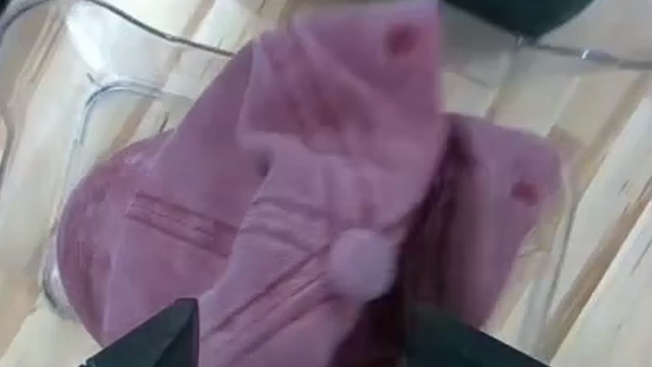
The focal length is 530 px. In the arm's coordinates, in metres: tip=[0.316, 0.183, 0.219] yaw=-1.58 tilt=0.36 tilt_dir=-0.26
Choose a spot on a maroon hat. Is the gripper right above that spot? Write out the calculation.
Maroon hat: pixel (314, 269)
Spot straight below the gripper: (298, 313)
Offset right in the picture ≈ 0.005 m
Offset up in the picture ≈ 0.011 m
Picture right, in the arm's axes = (cos(yaw), sin(yaw)) = (cos(-1.58), sin(-1.58)) = (-0.009, -1.000)
Picture up, in the arm's axes = (-sin(yaw), cos(yaw)) = (1.000, -0.009)
Move = offset right × picture right + offset up × picture up = 0.005 × (-0.009, -1.000) + 0.011 × (1.000, -0.009) = (0.011, -0.005) m
New position = tip + move = (0.316, 0.183) + (0.011, -0.005) = (0.327, 0.178) m
Distance to move = √(0.011² + (-0.005)²) = 0.012 m
Lined up (within 0.02 m)? 0.012 < 0.02, so yes
